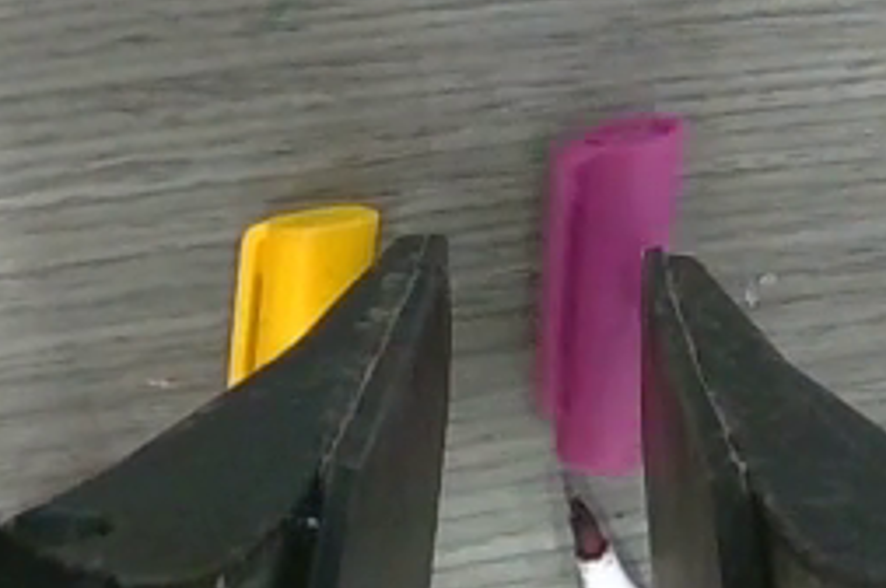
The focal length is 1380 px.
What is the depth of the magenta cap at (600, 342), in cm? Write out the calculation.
Physical span ~ 4.3 cm
Edge pixels: (589, 470), (620, 121)
Apparent span = sqrt((620 - 589)**2 + (470 - 121)**2) = 350 px
Distance from the camera = focal length * physical span / apparent span = 1380 * 4.3 / 350 = 17.0 cm
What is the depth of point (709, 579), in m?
0.079
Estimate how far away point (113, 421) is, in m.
0.160
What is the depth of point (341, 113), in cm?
15.7
